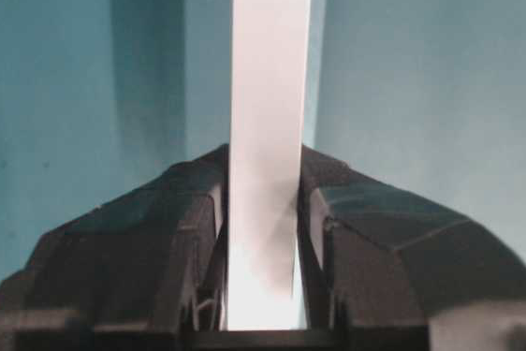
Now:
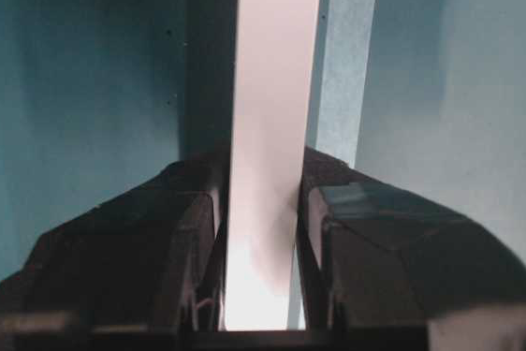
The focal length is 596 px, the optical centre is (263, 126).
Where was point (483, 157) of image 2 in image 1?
[406, 54]
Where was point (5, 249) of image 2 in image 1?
[101, 121]
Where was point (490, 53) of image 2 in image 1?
out of view
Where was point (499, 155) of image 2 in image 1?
[416, 53]
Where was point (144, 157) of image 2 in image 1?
[195, 55]
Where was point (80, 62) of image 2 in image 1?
out of view
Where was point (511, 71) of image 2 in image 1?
out of view
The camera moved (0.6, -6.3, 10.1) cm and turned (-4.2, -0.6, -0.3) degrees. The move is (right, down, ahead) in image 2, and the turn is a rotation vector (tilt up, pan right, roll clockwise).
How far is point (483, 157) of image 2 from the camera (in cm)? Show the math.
Same point in image 1: (406, 54)
Lens distortion: small
Without the rotation = (406, 54) rotated by (4.2, 0.6, 0.3) degrees = (415, 10)
Parallax in y = 10 - 157 = -147 px
Pixels from centre = 10 - 126 = -116 px
Depth = (focal length * move down - pixels from centre * move ahead) / parallax = (596 * (-6.3) - (-116) * 10.1) / (-147) = (-3754.8 - (-1171.6)) / (-147) = -2583.2 / (-147) = 17.6 cm
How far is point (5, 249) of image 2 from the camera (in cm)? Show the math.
Same point in image 1: (101, 121)
Lens distortion: small
Without the rotation = (101, 121) rotated by (4.2, 0.6, 0.3) degrees = (107, 76)
Parallax in y = 76 - 249 = -173 px
Pixels from centre = 76 - 126 = -50 px
Depth = (focal length * move down - pixels from centre * move ahead) / parallax = (596 * (-6.3) - (-50) * 10.1) / (-173) = (-3754.8 - (-505)) / (-173) = -3249.8 / (-173) = 18.8 cm
